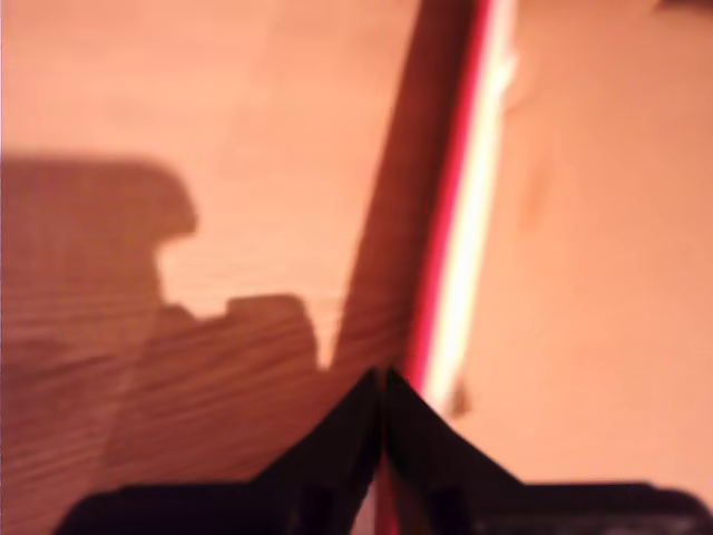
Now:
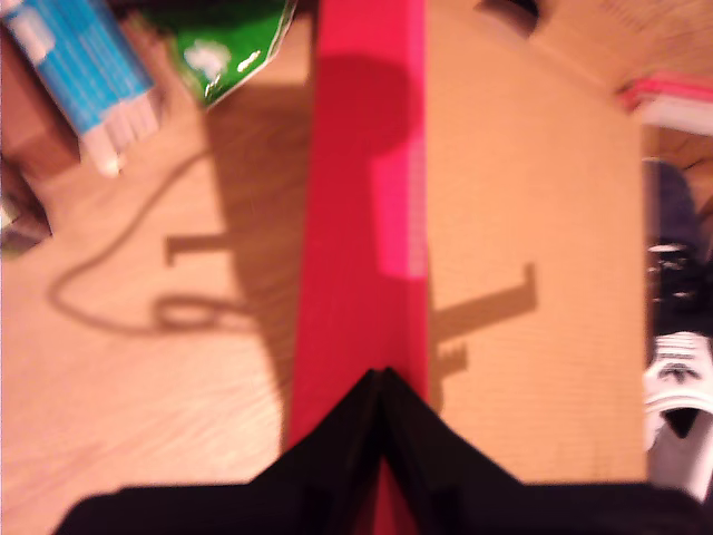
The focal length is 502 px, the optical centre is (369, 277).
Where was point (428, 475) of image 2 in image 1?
on the gripper
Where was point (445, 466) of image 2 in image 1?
on the gripper
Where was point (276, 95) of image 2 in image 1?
out of view
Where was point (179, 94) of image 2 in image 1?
out of view
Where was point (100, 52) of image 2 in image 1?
out of view
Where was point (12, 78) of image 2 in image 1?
out of view
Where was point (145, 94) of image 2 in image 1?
out of view
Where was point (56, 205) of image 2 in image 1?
out of view
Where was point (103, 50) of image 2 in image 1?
out of view
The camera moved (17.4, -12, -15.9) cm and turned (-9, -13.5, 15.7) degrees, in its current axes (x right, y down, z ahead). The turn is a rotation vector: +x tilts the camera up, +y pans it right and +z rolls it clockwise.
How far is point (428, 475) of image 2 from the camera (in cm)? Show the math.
Same point in image 1: it moves with the camera, so can't triangulate
Estimated depth ~ 8.1 cm
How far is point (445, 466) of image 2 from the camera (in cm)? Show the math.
Same point in image 1: it moves with the camera, so can't triangulate
Estimated depth ~ 8.3 cm
